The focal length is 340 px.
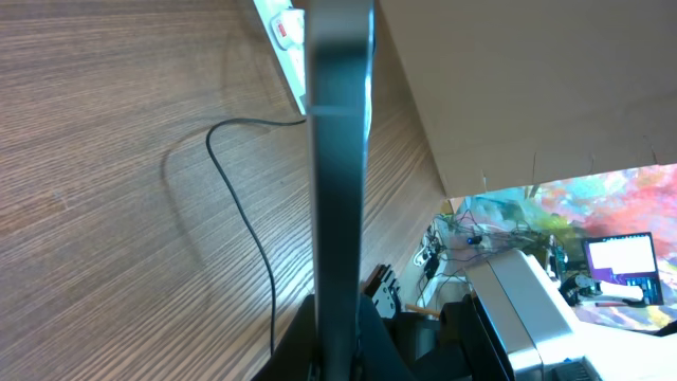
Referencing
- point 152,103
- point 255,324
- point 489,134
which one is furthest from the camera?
point 489,134

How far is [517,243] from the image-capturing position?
7.768 feet

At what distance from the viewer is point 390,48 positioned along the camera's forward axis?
82.8 cm

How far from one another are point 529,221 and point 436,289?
2.578 ft

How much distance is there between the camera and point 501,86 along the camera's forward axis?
76.3cm

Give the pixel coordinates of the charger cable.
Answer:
(255, 238)

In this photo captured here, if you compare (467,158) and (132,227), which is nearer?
(132,227)

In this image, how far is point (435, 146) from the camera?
914 millimetres

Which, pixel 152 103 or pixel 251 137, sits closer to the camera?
pixel 152 103

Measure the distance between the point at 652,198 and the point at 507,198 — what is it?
745mm

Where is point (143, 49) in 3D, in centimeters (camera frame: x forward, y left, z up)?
(37.1, 21.4, 15.5)

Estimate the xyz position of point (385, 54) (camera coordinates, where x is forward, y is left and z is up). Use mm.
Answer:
(800, -108, 321)

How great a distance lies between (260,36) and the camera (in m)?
0.51

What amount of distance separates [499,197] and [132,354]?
94.60 inches

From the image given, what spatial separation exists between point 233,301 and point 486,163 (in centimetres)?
70.2

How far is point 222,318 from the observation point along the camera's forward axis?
0.40 meters

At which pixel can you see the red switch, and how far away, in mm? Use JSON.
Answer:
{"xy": [284, 26], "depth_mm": 480}

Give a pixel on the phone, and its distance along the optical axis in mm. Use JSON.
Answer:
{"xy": [339, 159], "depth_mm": 51}

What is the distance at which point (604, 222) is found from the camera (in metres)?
2.07

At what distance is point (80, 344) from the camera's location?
294 millimetres
